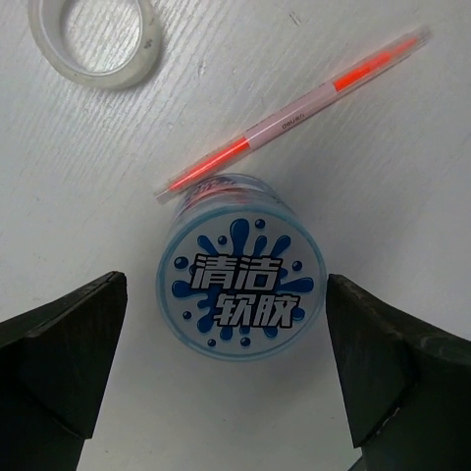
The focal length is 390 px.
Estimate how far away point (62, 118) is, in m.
0.183
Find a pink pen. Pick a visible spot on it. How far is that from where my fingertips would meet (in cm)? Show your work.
Where the fingertips would meet: pixel (224, 282), depth ≈ 14.9 cm
Pink pen: pixel (329, 92), depth ≈ 18.6 cm
Forward = object depth − fingertip depth = 18.6 − 14.9 = 3.7 cm
Right of the fingertips ≈ 5.0 cm
Down from the fingertips ≈ -8.8 cm
Straight-line distance = √(forward² + right² + down²) = √(3.7² + 5.0² + (-8.8)²) = 10.8 cm
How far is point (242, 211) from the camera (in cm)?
13.3
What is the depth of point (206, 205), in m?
0.141
